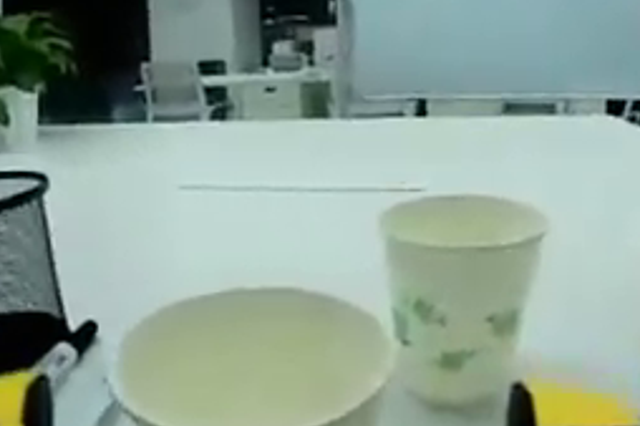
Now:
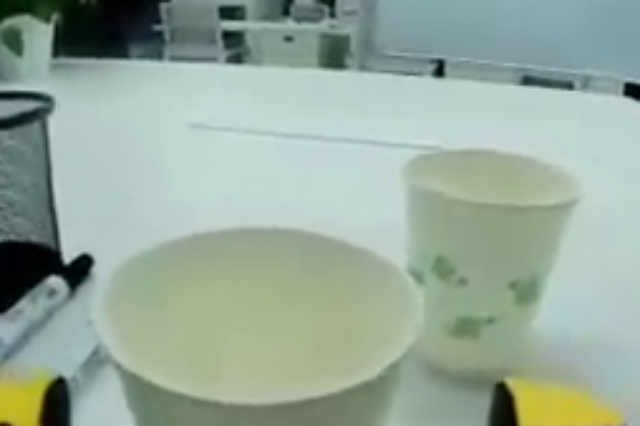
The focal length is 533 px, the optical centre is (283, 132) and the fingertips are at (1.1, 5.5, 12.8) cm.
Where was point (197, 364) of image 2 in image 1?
[202, 410]
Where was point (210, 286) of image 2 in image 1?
[209, 343]
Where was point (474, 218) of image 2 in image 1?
[447, 261]
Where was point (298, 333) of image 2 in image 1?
[291, 380]
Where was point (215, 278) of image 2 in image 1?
[213, 336]
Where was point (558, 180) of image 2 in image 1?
[525, 216]
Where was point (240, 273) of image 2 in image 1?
[235, 330]
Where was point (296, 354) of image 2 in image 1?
[287, 396]
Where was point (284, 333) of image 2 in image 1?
[278, 380]
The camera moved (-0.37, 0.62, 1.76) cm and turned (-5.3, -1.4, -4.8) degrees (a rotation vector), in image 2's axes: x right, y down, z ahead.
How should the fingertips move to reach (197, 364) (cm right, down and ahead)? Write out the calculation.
Match in image 1: (202, 410)
Lens distortion: too large to triangulate
Estimated depth ≈ 13.5 cm
Right of the camera ≈ -2.3 cm
Down from the camera ≈ 6.4 cm
Offset = (right, down, depth) - fingertips = (-2.3, 6.4, 13.5) - (1.1, 5.5, 12.8) = (-3.4, 0.9, 0.7) cm
Between the fingers? maybe
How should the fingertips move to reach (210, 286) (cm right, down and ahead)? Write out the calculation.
Match in image 1: (209, 343)
Lens distortion: too large to triangulate
Estimated depth ≈ 13.9 cm
Right of the camera ≈ -2.0 cm
Down from the camera ≈ 4.2 cm
Offset = (right, down, depth) - fingertips = (-2.0, 4.2, 13.9) - (1.1, 5.5, 12.8) = (-3.1, -1.3, 1.1) cm
Between the fingers? maybe
